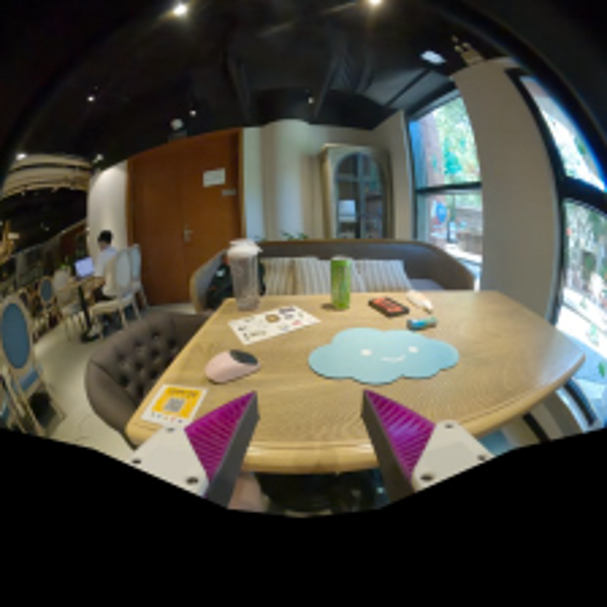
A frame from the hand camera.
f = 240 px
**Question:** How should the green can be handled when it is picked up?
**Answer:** Grip its sides gently, keeping it upright.

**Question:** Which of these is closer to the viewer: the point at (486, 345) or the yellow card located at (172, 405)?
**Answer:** The yellow card located at (172, 405)

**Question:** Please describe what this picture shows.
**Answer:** The picture shows a gripper with two purple-lined fingers facing a wooden table with various objects on it, in a café-like room with upholstered seating, large windows and a person seated in the background.

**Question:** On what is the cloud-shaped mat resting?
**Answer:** The cloud-shaped mat is resting on the wooden table.

